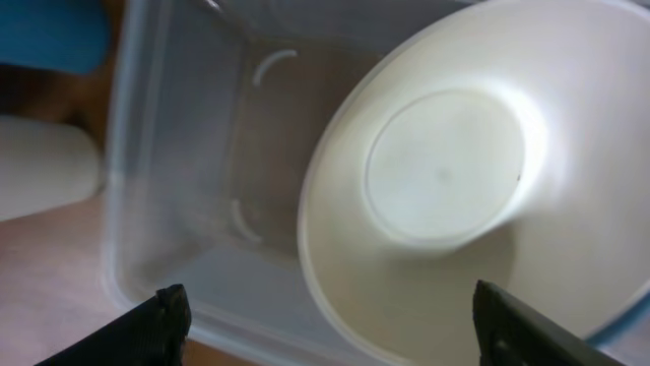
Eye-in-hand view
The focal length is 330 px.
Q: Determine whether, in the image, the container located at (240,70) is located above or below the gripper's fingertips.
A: Above.
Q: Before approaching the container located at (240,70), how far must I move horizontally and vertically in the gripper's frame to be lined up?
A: 6.3 centimetres to the left / 4.4 centimetres up.
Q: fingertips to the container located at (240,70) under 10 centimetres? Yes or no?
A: No.
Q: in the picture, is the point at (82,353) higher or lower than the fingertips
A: Lower.
